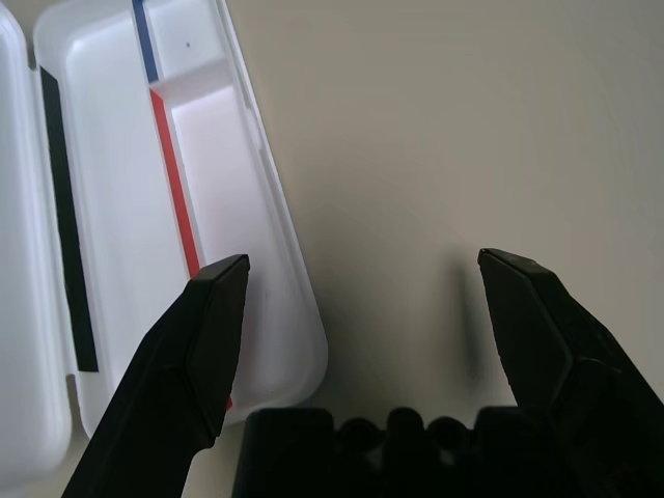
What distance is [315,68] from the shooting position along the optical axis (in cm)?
16.4

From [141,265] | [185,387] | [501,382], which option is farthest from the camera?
[141,265]

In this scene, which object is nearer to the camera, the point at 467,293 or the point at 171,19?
the point at 467,293

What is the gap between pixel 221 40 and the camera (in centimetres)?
17.7

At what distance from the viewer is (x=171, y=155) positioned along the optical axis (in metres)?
0.165

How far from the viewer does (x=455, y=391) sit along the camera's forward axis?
0.128m

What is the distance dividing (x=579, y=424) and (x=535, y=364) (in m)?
0.015

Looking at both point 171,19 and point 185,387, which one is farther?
point 171,19

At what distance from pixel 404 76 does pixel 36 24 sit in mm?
171

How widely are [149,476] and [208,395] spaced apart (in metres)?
0.019

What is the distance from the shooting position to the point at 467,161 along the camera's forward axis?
144mm

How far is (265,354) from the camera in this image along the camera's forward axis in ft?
0.469

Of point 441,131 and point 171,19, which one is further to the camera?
point 171,19

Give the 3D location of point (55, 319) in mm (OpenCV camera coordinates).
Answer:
(-103, 25, 150)

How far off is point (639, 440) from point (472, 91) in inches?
4.95

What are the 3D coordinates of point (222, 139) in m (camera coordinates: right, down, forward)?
(-0.044, -0.045, 0.164)

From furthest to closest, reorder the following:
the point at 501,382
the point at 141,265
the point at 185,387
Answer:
the point at 141,265 → the point at 501,382 → the point at 185,387

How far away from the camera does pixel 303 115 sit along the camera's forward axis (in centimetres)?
16.0

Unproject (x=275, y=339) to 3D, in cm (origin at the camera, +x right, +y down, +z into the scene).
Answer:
(-2.0, 3.1, 14.3)

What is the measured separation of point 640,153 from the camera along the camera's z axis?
0.453ft

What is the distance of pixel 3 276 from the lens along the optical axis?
0.480 feet

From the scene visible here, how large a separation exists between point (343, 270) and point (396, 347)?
0.102 ft
